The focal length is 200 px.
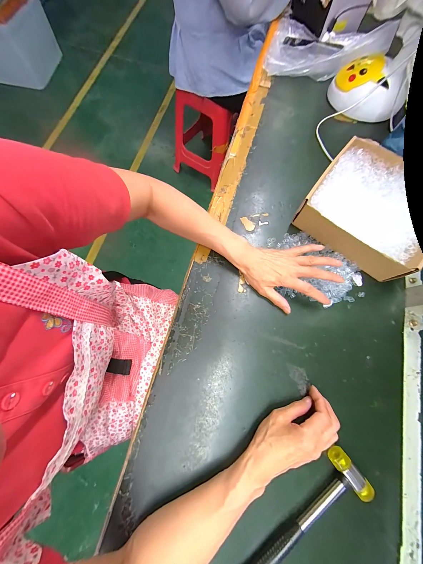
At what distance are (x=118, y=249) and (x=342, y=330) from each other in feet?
3.573

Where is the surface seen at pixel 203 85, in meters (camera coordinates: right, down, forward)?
(-0.031, -0.751, 0.767)

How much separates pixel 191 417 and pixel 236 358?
0.114 m

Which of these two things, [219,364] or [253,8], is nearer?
[219,364]

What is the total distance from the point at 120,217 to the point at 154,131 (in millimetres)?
1442

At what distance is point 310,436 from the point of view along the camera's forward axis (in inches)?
10.19

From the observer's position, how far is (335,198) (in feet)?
1.204

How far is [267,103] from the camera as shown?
508 mm

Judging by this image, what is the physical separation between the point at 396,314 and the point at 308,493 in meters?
0.324

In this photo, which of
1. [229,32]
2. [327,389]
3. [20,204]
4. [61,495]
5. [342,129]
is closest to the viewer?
[20,204]

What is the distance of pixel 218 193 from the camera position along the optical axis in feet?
1.396

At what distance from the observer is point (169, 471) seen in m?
0.298

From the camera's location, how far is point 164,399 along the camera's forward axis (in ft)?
1.063

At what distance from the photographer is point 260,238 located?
39.9cm

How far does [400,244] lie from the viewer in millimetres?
342

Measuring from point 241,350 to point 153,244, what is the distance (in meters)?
0.966

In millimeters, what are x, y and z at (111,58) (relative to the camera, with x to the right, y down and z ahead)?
(-727, -1620, 1455)

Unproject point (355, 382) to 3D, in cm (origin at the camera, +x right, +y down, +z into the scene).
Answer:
(23.8, 16.7, 33.2)

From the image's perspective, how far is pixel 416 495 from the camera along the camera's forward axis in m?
0.300

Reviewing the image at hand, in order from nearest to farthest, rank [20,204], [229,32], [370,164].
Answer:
[20,204] → [370,164] → [229,32]

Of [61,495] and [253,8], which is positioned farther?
[61,495]

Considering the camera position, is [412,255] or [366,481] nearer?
[366,481]

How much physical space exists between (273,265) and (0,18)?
1.915 meters
